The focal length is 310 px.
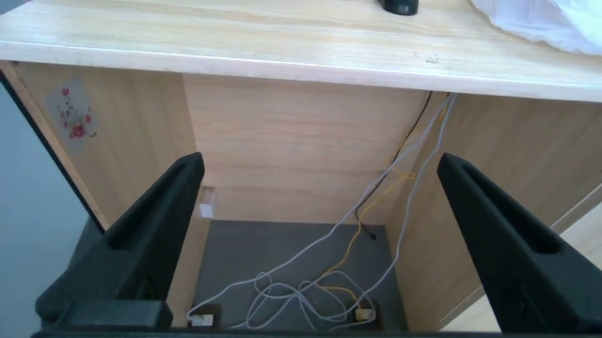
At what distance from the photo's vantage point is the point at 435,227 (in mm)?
932

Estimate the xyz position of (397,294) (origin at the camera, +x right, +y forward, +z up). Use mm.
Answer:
(353, 1159, -442)

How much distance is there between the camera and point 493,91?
31.0 cm

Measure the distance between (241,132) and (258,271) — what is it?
0.539m

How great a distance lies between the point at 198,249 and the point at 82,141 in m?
0.787

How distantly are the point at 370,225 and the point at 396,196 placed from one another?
0.201 meters

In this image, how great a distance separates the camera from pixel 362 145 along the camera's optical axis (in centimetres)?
101.4

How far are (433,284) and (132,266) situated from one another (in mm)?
1015

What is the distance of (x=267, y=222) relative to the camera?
130.0 cm

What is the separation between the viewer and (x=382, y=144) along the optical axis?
1009mm

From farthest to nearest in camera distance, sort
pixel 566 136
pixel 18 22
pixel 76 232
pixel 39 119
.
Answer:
pixel 76 232 > pixel 566 136 > pixel 39 119 > pixel 18 22

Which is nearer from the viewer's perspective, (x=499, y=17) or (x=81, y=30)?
(x=81, y=30)

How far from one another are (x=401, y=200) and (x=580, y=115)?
0.692m

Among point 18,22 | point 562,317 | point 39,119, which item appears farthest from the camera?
point 39,119

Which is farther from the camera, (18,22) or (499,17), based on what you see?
(499,17)

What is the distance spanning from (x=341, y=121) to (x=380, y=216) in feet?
1.707

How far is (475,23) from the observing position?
435mm

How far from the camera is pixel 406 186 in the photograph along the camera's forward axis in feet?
3.716

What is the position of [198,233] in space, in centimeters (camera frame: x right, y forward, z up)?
(-36.6, 109.2, -20.3)

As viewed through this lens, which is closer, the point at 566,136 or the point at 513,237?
the point at 513,237

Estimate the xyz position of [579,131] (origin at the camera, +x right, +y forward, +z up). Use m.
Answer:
(0.461, 0.518, 0.073)

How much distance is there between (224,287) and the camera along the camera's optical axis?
112.5 cm

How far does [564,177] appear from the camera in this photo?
1.767 feet
